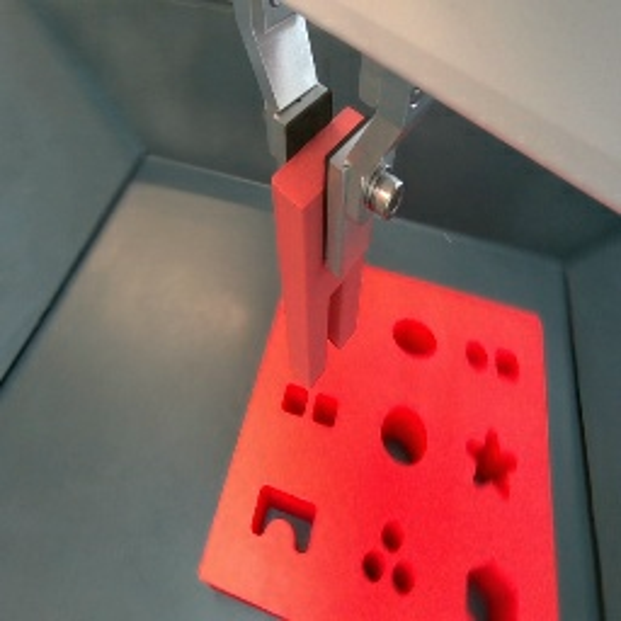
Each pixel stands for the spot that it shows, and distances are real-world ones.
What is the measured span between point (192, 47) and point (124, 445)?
12.42 inches

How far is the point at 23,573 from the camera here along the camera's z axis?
11.66 inches

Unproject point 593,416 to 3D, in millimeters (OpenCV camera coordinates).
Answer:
(258, 71, 334)

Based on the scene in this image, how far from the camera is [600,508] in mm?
303

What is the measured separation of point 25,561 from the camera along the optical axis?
0.300 meters

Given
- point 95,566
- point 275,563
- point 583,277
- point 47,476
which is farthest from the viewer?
point 583,277

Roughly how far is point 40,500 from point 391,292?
0.335 m

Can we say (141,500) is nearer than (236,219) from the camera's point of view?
Yes

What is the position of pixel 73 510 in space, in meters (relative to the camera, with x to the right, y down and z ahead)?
(-0.193, 0.127, 0.316)

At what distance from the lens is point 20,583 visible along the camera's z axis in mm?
293

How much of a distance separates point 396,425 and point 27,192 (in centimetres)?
41.8

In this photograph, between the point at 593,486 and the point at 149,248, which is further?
the point at 149,248

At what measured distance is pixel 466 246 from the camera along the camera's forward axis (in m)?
0.438

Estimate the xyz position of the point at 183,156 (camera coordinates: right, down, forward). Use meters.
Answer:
(-0.158, -0.152, 0.496)

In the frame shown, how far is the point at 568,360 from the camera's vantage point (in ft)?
1.224

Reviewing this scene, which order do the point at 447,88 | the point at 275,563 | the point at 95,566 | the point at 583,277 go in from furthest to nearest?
the point at 583,277, the point at 95,566, the point at 275,563, the point at 447,88

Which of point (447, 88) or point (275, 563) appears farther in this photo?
point (275, 563)

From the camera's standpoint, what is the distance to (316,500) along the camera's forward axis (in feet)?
0.888

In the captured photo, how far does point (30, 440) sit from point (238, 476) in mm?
211

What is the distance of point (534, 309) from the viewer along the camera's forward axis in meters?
0.400

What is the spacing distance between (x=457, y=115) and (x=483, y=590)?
32.2 cm

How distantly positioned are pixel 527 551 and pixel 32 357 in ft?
1.480

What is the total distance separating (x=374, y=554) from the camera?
0.258 m
